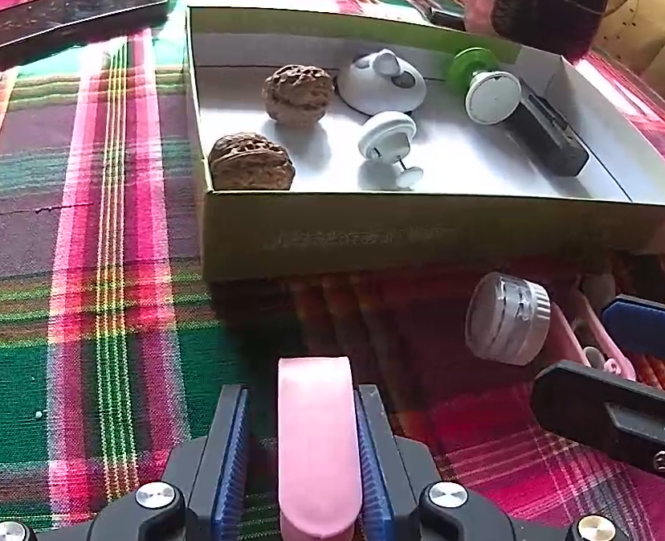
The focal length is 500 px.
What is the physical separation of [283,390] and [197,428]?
2.9 cm

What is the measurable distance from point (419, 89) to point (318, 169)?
0.253ft

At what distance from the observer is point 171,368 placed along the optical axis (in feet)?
0.426

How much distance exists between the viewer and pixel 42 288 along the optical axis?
13.6 centimetres

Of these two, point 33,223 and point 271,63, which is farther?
point 271,63

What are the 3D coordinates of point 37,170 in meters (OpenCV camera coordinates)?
(-0.116, -0.040, 0.167)

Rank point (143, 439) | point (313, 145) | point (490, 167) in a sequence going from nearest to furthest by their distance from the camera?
point (143, 439), point (313, 145), point (490, 167)

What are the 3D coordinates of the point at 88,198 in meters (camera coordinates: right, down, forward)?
(-0.088, -0.026, 0.163)

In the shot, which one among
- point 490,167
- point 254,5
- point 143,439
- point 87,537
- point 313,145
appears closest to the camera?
point 87,537

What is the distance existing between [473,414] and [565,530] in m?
0.070

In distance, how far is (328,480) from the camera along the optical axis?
0.312 feet

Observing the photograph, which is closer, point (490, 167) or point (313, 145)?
point (313, 145)

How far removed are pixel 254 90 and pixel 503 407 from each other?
0.179 metres

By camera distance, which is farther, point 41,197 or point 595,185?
point 595,185

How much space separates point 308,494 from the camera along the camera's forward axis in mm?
93

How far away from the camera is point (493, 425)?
14.0 cm

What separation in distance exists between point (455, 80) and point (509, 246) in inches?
5.05

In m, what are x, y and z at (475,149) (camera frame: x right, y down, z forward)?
(0.072, -0.061, 0.237)

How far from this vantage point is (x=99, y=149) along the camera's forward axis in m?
0.182

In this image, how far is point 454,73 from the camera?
10.04 inches

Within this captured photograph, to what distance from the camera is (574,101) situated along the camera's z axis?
0.920 ft

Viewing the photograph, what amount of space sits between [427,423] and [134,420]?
81 mm

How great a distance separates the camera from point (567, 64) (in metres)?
0.280
